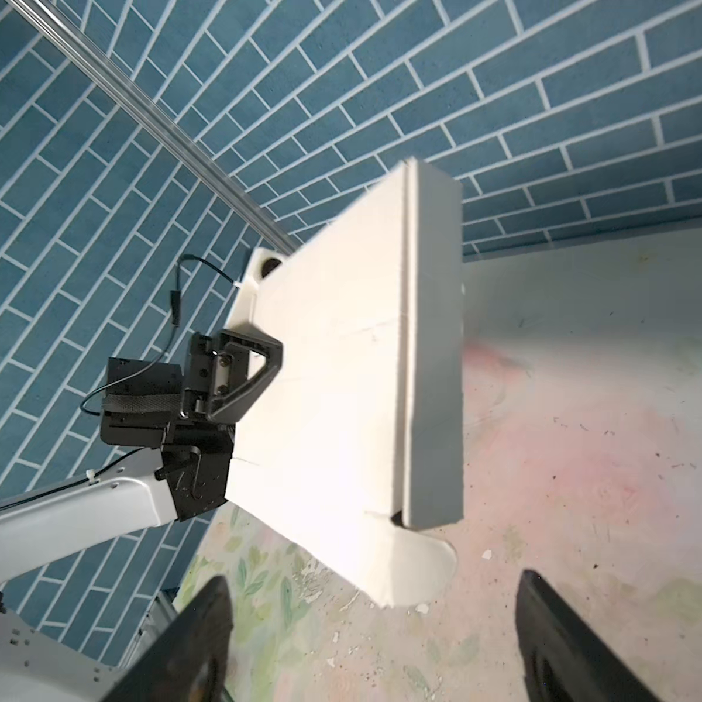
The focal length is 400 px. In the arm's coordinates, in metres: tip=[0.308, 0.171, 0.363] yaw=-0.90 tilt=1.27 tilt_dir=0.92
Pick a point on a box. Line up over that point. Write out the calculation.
Box: pixel (330, 377)
Where the gripper would land: (649, 688)
Offset right in the image ≈ -0.042 m
Offset up in the image ≈ 0.103 m
Image right, in the arm's axes = (cos(yaw), sin(yaw)) = (cos(-0.90), sin(-0.90)) = (0.622, -0.783)
Image up, in the arm's axes = (-sin(yaw), cos(yaw)) = (0.783, 0.622)
Move = offset right · image right + offset up · image up = -0.042 · (0.622, -0.783) + 0.103 · (0.783, 0.622) = (0.055, 0.097) m
Target = tip + move = (0.308, 0.171) + (0.055, 0.097) = (0.363, 0.268) m
Length of the move = √(0.055² + 0.097²) = 0.112 m
Lined up to begin with (within 0.02 m)? 0.112 ≥ 0.02, so no
